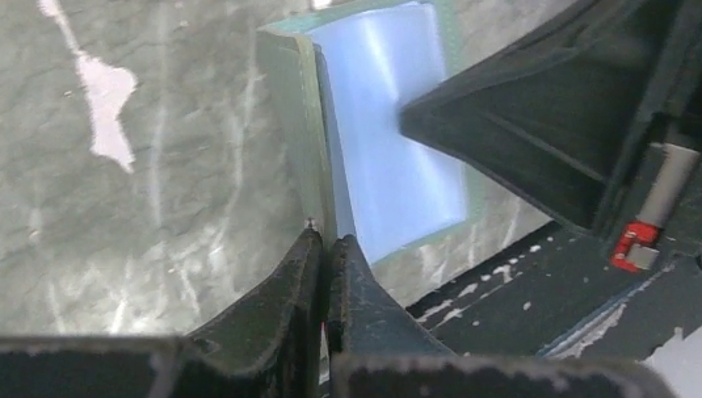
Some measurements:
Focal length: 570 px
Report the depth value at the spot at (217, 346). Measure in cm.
~7.6 cm
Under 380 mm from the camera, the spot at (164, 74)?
yes
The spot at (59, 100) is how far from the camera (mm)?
~171 mm
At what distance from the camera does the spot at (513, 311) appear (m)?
~0.284 m
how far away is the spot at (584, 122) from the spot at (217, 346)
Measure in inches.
~5.3 in
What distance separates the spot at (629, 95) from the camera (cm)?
~15.4 cm
